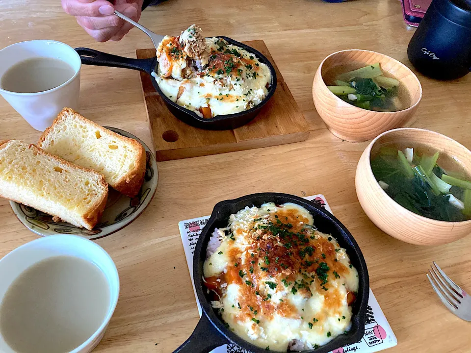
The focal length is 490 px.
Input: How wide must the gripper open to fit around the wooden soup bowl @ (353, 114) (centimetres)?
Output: 11.1 cm
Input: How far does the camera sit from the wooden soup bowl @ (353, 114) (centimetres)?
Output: 57.3 cm
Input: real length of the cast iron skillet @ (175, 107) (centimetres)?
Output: 23.7 cm
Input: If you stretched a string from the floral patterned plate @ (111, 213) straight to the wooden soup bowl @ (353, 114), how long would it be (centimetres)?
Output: 29.6 cm
